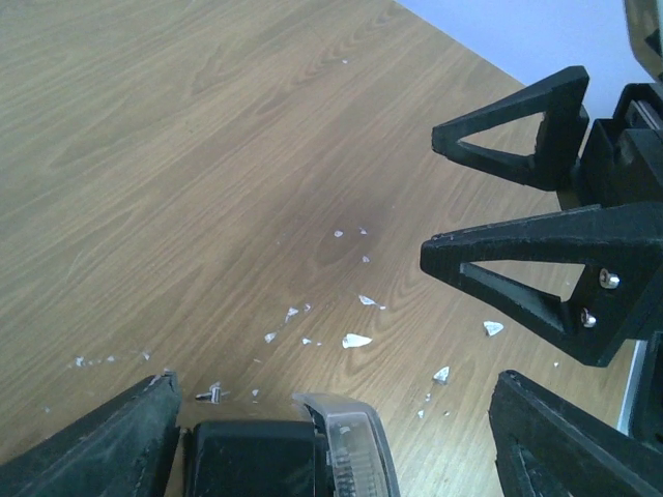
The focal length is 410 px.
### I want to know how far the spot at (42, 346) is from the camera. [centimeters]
It's roughly 25 centimeters from the lens.

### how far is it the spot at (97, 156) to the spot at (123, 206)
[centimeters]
I'd say 5 centimeters.

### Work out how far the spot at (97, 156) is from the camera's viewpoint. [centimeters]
The spot at (97, 156) sits about 32 centimeters away.

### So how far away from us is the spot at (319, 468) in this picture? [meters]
It's 0.08 meters away.

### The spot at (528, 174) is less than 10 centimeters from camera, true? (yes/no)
No

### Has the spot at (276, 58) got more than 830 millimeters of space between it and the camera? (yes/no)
No

